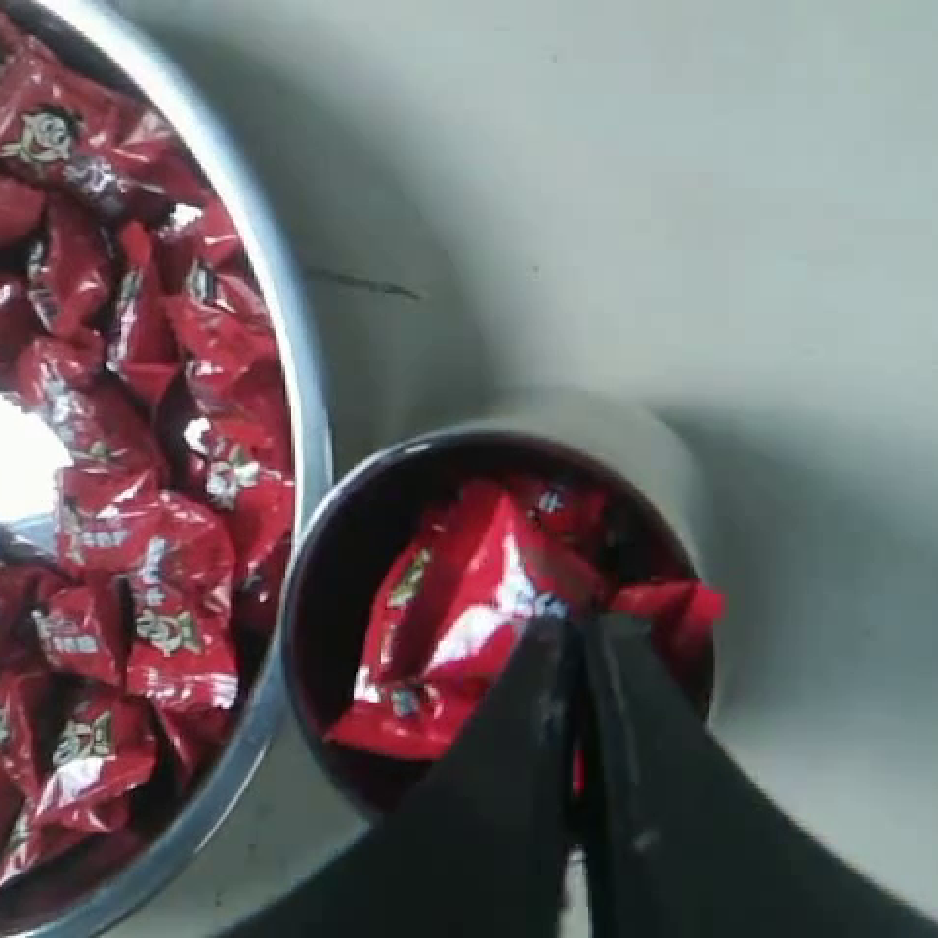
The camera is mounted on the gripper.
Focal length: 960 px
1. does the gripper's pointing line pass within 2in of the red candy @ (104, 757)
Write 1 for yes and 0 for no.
0
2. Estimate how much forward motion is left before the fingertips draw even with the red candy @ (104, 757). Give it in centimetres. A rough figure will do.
~7cm
